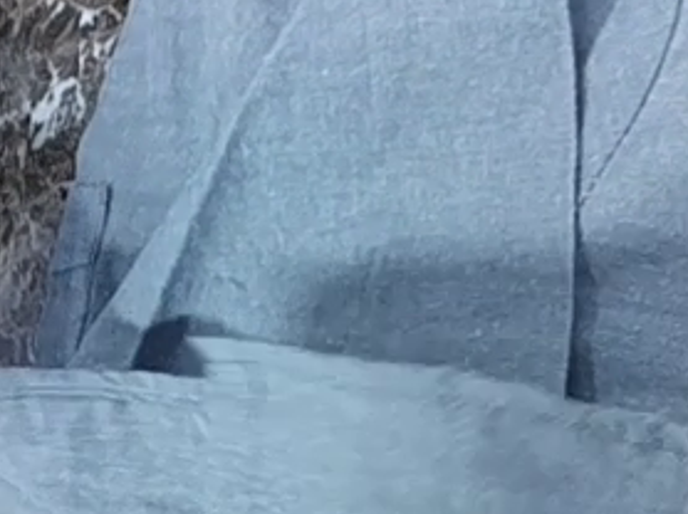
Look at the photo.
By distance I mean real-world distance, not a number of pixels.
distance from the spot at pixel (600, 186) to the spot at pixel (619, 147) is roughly 0.008 m
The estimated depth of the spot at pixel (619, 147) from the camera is 0.149 m.
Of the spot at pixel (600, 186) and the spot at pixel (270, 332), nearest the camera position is the spot at pixel (600, 186).
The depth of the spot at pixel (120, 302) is 0.202 m.
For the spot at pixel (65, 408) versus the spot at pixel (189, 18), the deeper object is the spot at pixel (189, 18).
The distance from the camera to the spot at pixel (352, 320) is 0.170 m.
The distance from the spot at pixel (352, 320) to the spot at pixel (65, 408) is 0.070 m.
